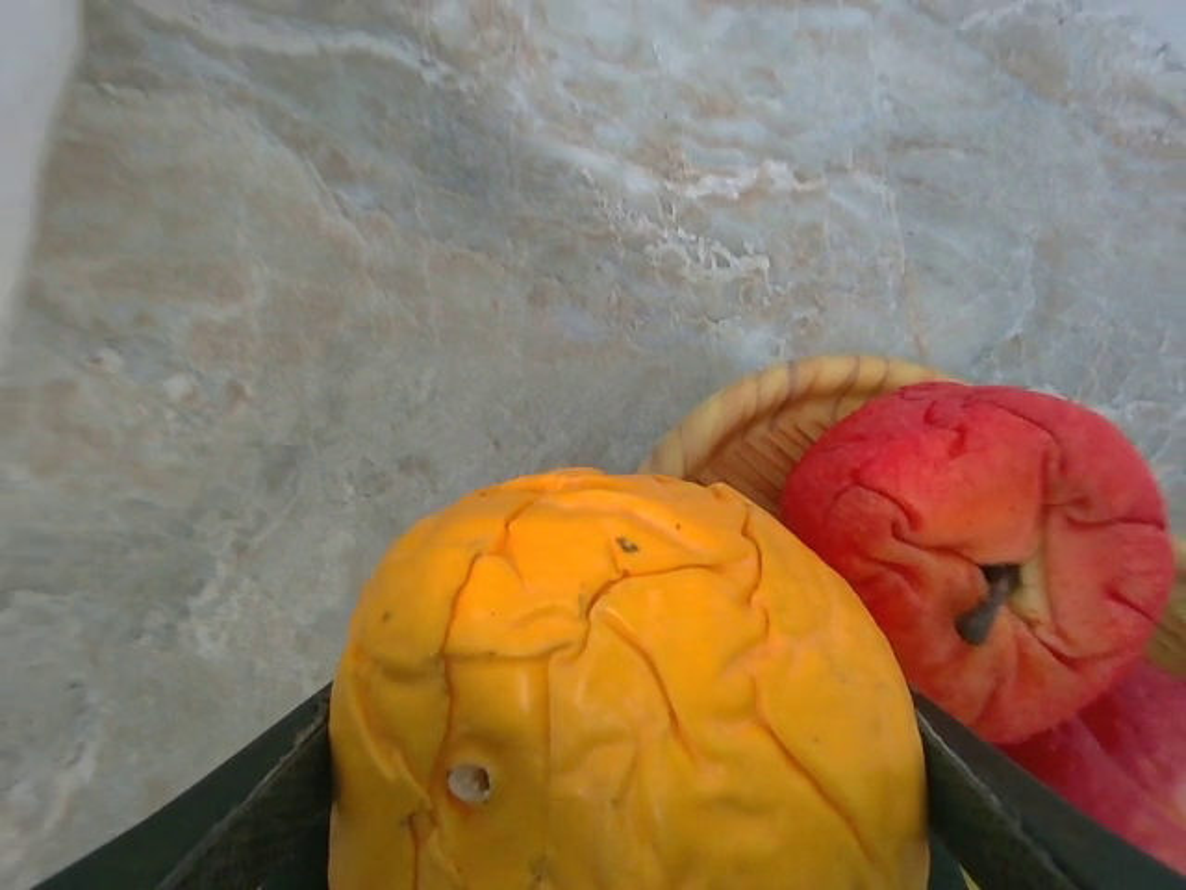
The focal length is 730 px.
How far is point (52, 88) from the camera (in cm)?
17.0
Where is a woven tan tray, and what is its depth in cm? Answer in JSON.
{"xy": [751, 431], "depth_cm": 15.6}
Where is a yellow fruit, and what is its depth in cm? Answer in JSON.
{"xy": [606, 685], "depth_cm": 6.8}
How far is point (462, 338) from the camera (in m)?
0.173
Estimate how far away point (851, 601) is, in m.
0.085
